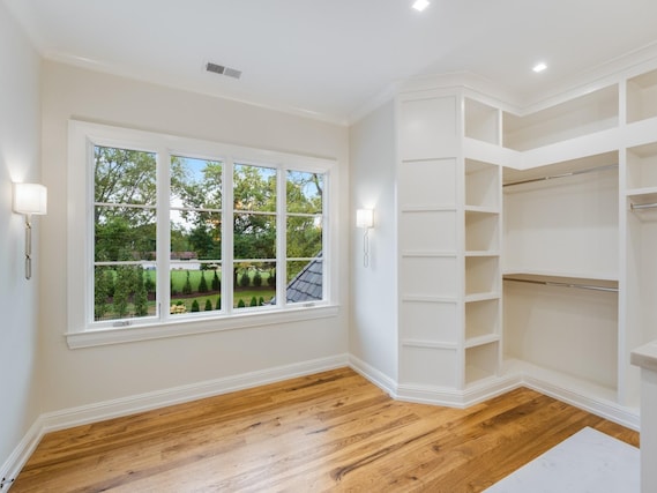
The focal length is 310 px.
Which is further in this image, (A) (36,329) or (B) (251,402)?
(B) (251,402)

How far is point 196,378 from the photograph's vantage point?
9.48 feet

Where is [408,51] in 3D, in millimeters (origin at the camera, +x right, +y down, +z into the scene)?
(621, -1514, 2395)

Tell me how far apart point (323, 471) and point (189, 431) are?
112 cm

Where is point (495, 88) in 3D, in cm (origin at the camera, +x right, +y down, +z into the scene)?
(155, -146, 284)

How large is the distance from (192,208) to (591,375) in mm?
4050

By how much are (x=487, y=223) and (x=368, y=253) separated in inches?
47.5

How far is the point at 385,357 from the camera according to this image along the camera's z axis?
306 centimetres

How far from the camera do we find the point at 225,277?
309cm

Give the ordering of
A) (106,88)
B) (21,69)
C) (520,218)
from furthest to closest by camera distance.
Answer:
(520,218) > (106,88) > (21,69)

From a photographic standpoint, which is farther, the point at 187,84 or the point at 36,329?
the point at 187,84

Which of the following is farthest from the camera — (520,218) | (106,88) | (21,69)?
(520,218)

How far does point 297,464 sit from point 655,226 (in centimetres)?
323

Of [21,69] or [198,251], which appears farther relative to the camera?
[198,251]

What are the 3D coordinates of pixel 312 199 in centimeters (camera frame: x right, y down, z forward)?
(-18, -54, 356)

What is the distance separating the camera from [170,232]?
2854mm

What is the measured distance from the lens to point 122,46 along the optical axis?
2.36 m

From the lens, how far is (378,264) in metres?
3.17

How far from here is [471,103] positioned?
284cm

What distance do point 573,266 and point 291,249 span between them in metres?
2.81

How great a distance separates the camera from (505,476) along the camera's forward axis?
6.15ft

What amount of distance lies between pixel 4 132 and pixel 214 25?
56.3 inches

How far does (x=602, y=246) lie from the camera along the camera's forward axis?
2740 mm
